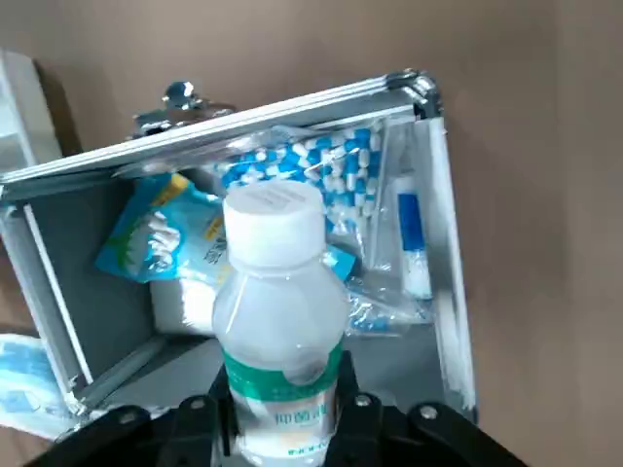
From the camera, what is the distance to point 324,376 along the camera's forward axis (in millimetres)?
117

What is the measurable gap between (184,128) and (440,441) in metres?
0.152

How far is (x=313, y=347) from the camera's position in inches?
4.32

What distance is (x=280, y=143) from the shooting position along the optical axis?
24.4cm

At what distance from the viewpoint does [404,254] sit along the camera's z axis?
24.0 centimetres

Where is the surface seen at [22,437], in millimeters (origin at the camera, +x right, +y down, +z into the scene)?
(-377, 264, 489)

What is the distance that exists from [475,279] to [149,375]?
246 millimetres

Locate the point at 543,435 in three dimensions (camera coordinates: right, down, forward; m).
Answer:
(0.174, 0.151, 0.282)

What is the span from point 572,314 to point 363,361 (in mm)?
147

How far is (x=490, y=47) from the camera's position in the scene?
0.748 feet

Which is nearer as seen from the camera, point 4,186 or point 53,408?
point 4,186

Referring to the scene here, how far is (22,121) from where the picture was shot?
1.031 ft

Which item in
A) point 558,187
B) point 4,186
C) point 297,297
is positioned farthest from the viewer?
point 558,187

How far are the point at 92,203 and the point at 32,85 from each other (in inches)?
5.77

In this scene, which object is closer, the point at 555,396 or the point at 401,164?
the point at 401,164

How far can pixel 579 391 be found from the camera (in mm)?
266

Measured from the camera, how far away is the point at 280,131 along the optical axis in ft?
0.671
